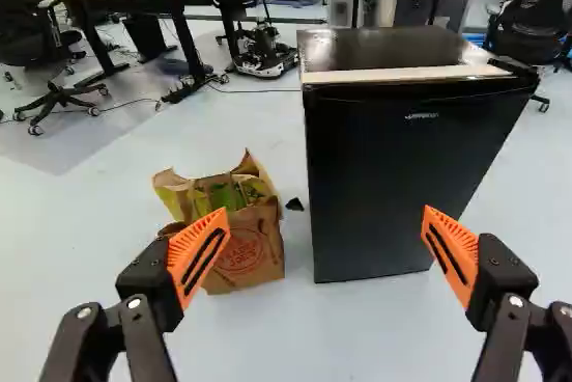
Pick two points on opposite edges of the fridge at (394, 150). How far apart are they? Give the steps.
Physical span ≈ 45.3 cm
Endpoints: (306, 157), (504, 143)
Span in the image = √((504 − 306)² + (157 − 143)²) = 198 px
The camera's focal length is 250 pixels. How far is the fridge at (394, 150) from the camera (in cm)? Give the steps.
Distance from the camera = focal length × physical span ÷ span in the image = 250 × 45.3 ÷ 198 = 57.2 cm
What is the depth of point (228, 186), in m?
1.023
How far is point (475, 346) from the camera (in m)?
0.783
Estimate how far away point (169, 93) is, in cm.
200.9
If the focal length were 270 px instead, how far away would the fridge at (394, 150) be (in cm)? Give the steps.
Distance from the camera = focal length × physical span ÷ span in the image = 270 × 45.3 ÷ 198 = 61.8 cm
